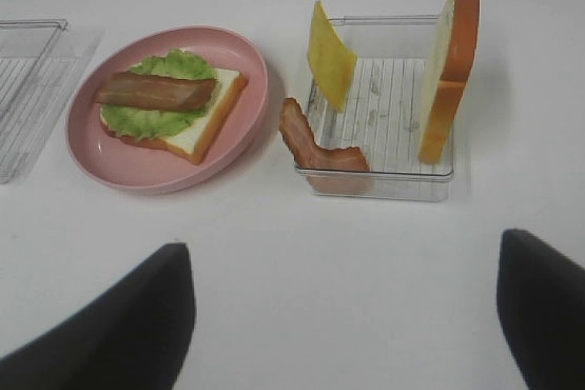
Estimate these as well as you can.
If the pink plate at 122,166 were shoved to the right across the picture, would it head toward the edge or the middle?
[1] the edge [2] the middle
2

If arms enter from the left and right edges of the photo and the nearer arm always does the grasp, should the left arm take the pink plate at 122,166?
[1] yes [2] no
1

